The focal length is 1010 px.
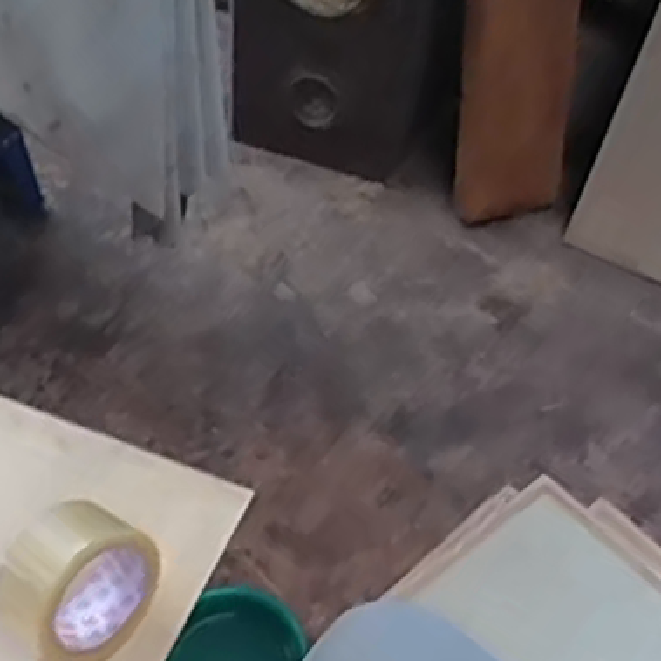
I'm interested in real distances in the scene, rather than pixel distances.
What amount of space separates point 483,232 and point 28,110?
3.408 feet

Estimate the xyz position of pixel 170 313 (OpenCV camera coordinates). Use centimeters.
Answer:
(-26.1, -2.8, 164.0)

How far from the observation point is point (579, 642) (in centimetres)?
115.9

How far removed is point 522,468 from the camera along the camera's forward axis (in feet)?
4.99

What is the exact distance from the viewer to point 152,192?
1.23 meters

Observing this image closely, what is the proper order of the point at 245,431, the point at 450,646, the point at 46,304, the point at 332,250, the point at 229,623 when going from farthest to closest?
1. the point at 332,250
2. the point at 46,304
3. the point at 245,431
4. the point at 229,623
5. the point at 450,646

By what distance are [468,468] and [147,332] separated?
53.9cm

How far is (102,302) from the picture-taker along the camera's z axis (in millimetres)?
1637

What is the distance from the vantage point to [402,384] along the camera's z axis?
5.114 ft

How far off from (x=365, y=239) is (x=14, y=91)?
90.7 cm

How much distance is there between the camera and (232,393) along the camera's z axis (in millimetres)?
1560

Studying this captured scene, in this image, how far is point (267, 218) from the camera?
1.86m

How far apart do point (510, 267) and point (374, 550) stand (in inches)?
27.68

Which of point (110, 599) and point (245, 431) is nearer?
point (110, 599)

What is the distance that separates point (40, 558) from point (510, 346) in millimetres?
1191

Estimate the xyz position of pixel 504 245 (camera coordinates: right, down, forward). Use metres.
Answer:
(0.318, -0.155, 1.849)

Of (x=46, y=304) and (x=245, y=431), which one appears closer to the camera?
(x=245, y=431)

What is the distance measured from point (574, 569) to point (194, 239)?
0.89 m

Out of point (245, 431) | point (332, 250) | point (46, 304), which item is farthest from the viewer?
point (332, 250)

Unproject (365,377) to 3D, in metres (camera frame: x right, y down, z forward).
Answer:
(0.054, 0.074, 1.559)

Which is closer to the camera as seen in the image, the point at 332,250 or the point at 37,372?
the point at 37,372

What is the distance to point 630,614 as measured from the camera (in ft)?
3.80

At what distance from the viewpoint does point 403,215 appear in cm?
184.6
